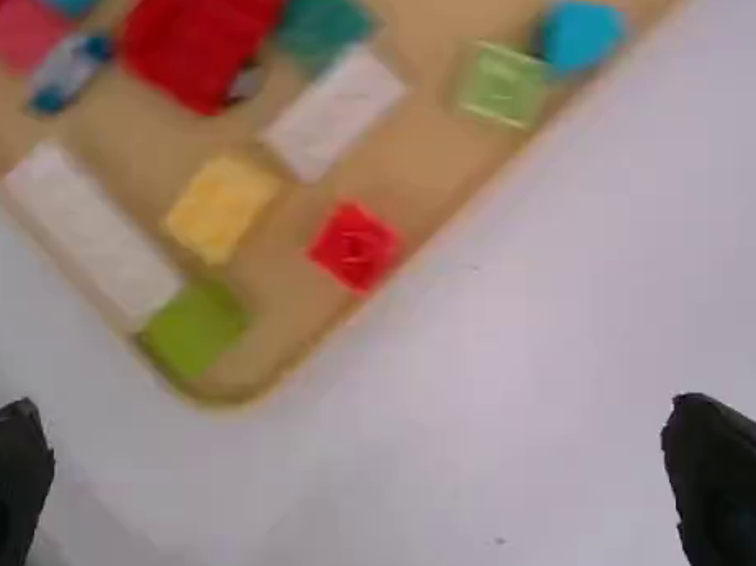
fingertips to the block @ [231, 190], forward component along the tool axis only? Round it. Use a full sentence.
Answer: The fingertips would draw level with the block @ [231, 190] after a forward move of 19 centimeters.
